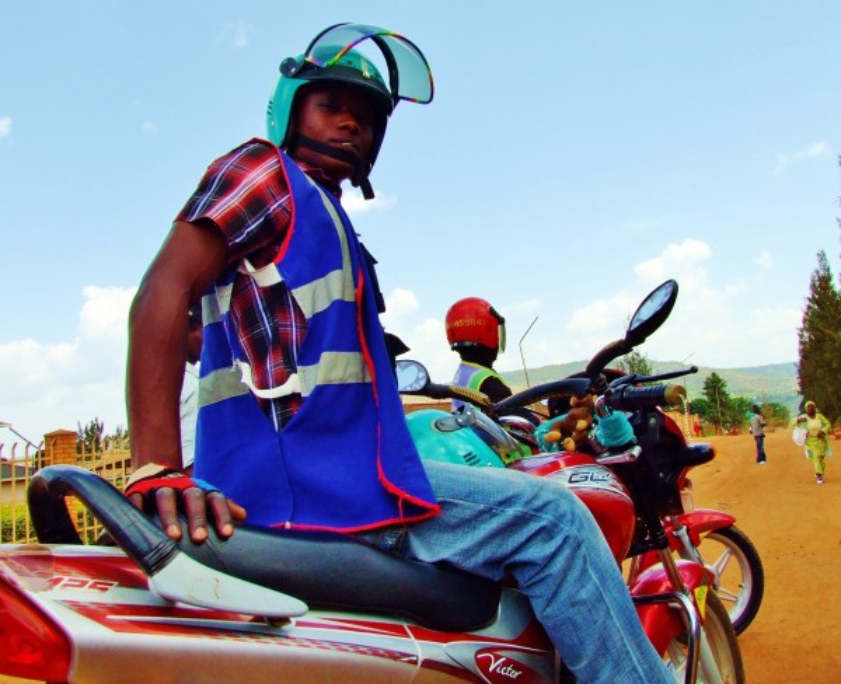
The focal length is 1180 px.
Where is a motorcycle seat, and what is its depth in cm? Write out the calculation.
Position in the image: (351, 575)
Endpoints: (182, 538), (496, 609)
Size in pixels = sqrt((496 - 182)**2 + (609 - 538)**2) = 322 px
Real size ~ 55.2 cm
Depth = focal length * real size / size in pixels = 1180 * 55.2 / 322 = 202.3 cm
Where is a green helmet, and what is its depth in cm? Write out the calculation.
Position in the image: (355, 73)
Endpoints: (268, 107), (425, 60)
Size in pixels = sqrt((425 - 268)**2 + (107 - 60)**2) = 164 px
Real size ~ 32.7 cm
Depth = focal length * real size / size in pixels = 1180 * 32.7 / 164 = 235.3 cm
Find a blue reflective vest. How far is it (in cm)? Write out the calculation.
Position in the image: (332, 383)
Endpoints: (290, 159), (321, 526)
Size in pixels = sqrt((321 - 290)**2 + (526 - 159)**2) = 368 px
Real size ~ 66.3 cm
Depth = focal length * real size / size in pixels = 1180 * 66.3 / 368 = 212.6 cm
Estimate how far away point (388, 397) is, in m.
2.150
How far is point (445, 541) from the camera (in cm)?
214.0
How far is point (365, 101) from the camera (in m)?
2.372
